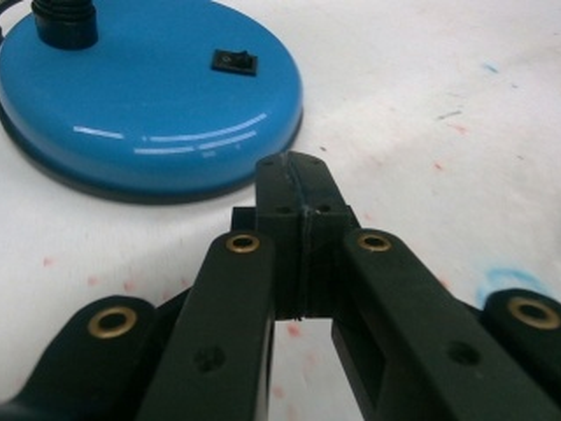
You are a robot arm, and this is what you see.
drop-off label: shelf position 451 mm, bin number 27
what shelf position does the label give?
451 mm
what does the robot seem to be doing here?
reaching toward a lamp base
Is the distance from the camera to the spot at pixel (55, 388) greater than the distance to the small black switch located at (234, 60)? Format: JSON
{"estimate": false}
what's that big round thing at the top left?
a blue lamp base
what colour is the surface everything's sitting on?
it's white, with some small coloured marks on it.
